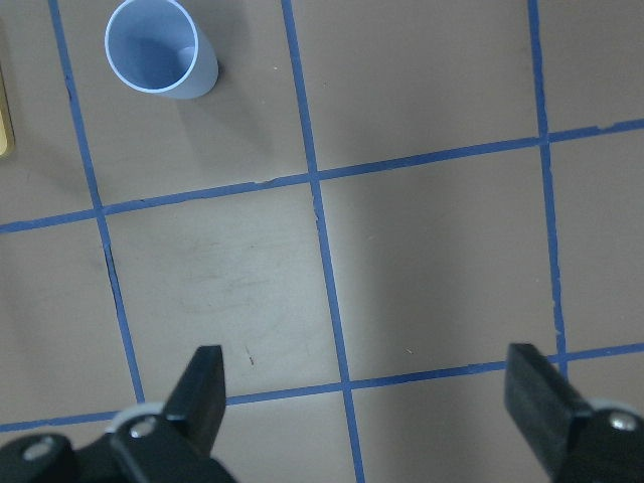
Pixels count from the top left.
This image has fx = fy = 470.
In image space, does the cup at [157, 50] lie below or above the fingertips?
Above
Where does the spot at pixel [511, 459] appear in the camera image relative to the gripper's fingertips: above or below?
Below
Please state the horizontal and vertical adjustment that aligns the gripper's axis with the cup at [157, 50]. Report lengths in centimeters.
Left: 19 cm and up: 16 cm
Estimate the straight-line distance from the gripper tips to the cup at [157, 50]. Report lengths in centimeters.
Roughly 41 cm
